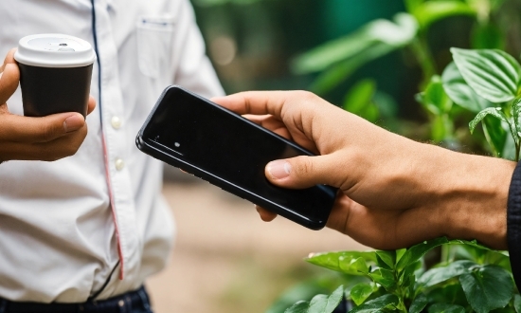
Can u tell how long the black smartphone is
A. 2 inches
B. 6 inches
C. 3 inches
B.
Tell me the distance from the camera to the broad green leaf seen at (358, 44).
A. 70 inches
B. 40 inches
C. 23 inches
B.
